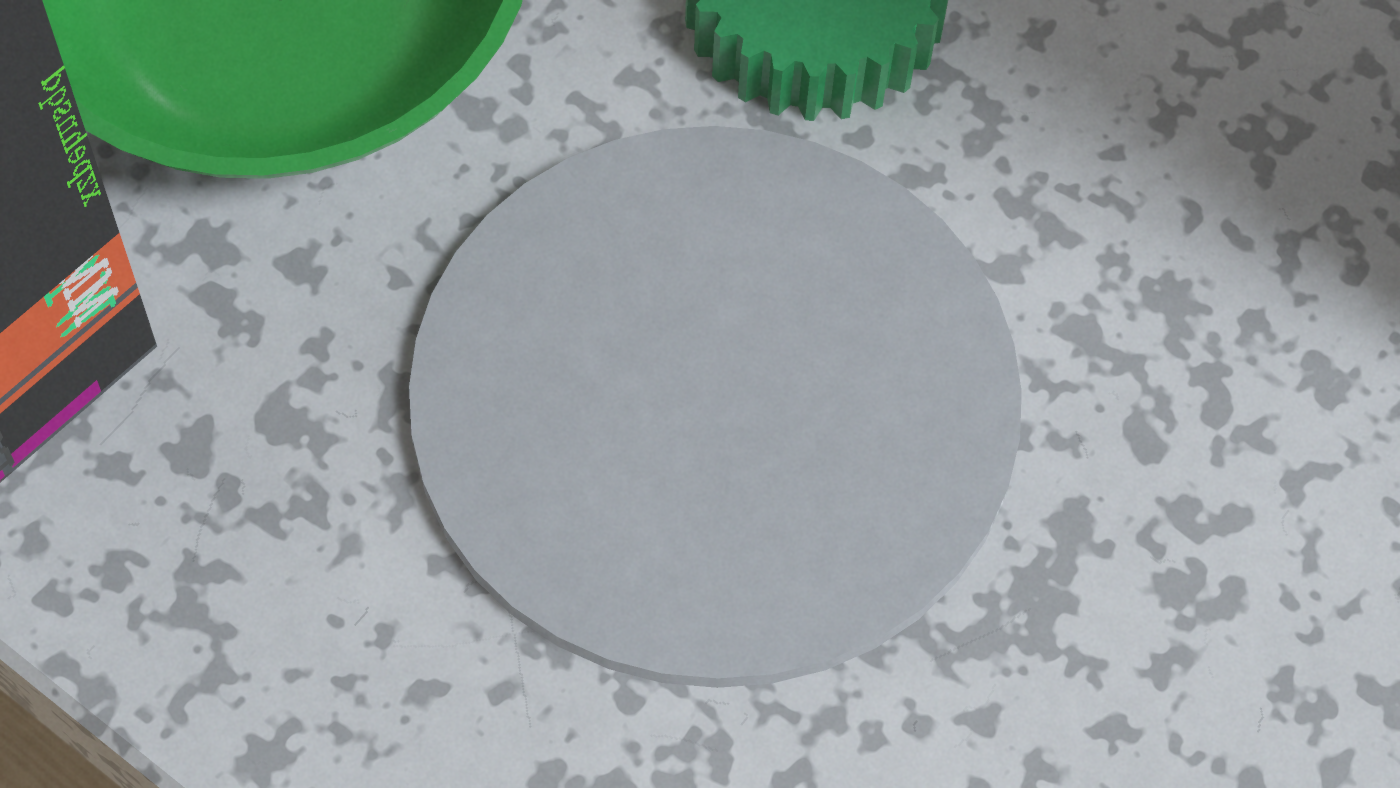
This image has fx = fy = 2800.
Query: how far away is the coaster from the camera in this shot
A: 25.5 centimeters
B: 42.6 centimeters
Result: B
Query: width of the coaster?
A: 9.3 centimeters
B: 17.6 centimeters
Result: A
